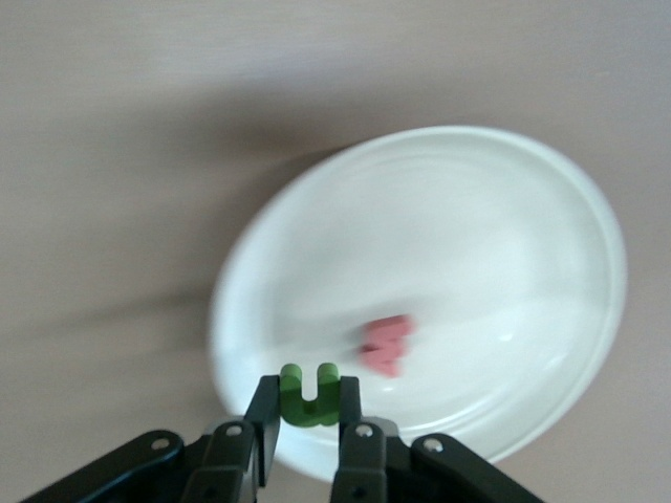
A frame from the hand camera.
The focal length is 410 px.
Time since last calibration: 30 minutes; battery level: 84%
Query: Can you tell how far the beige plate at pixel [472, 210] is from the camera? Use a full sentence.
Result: Seen from the camera, the beige plate at pixel [472, 210] lies at a depth of 19.8 centimeters.
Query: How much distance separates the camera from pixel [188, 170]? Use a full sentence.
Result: The camera depth at pixel [188, 170] is 17.6 centimeters.
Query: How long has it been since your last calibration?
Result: 30 minutes
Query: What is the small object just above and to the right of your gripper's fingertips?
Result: A pink-red, zigzag-shaped piece
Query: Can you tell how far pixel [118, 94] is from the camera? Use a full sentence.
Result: Pixel [118, 94] is at a depth of 16.2 centimeters.
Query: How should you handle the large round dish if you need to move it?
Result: Grip it gently by the rim and keep it level so nothing slides off.
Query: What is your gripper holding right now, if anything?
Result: It is holding a green U-shaped piece between its fingers.
